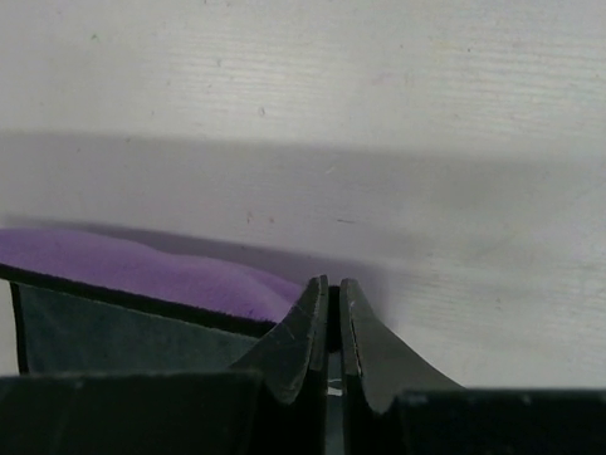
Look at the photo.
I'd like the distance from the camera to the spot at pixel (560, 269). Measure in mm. 251
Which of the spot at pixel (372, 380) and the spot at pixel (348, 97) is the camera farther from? spot at pixel (348, 97)
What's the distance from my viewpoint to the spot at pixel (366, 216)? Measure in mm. 286
